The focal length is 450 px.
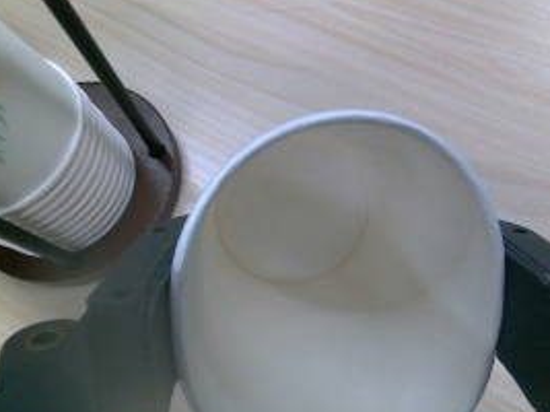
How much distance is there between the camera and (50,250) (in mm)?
183

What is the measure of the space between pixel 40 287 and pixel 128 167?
7.2 cm

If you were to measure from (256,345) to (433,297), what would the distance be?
4.2 cm

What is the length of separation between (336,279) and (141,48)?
0.187 metres

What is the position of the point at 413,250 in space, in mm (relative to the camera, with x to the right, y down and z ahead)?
(35, 11, 112)

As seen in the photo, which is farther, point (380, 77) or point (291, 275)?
point (380, 77)

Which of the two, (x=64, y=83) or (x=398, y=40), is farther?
(x=398, y=40)

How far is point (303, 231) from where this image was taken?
0.141m

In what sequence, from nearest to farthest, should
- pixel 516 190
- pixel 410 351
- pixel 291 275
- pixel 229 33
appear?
pixel 410 351
pixel 291 275
pixel 516 190
pixel 229 33

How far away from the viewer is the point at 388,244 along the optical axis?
0.414 feet

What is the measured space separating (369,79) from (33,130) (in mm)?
159

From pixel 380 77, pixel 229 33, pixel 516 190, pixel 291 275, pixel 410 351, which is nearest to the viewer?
pixel 410 351

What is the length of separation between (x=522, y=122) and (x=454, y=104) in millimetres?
34

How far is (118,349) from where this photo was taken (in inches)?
2.66

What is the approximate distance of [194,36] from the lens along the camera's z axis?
10.13 inches

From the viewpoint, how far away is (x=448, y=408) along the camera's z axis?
8.4 cm

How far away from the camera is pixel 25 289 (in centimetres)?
21.6

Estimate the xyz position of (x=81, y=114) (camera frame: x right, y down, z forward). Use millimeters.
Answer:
(-73, -34, 172)

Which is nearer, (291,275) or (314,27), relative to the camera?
(291,275)

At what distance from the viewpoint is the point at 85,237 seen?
0.653 ft

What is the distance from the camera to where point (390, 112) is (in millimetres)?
226

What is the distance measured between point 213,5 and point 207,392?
0.239 meters

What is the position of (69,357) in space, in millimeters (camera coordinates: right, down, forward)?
(-28, 20, 61)
